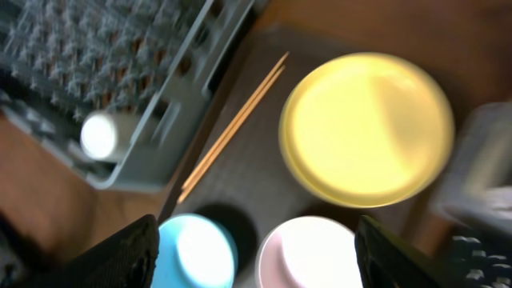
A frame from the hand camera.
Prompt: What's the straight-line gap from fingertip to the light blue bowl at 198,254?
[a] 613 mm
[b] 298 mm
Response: b

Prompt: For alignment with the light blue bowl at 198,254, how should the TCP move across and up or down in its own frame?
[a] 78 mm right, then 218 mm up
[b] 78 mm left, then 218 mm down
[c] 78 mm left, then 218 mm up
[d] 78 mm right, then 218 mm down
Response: b

